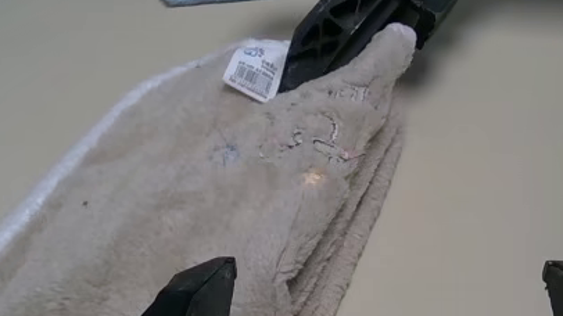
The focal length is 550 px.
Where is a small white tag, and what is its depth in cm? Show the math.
Position in the image: (254, 72)
Edge pixels: (232, 58), (282, 74)
Span in the image = sqrt((282 - 232)**2 + (74 - 58)**2) = 52 px
True span ~ 2.6 cm
Distance = focal length * true span / span in the image = 550 * 2.6 / 52 = 27.5 cm
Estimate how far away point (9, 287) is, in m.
0.212
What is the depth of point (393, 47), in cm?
24.1
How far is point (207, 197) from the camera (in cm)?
21.8
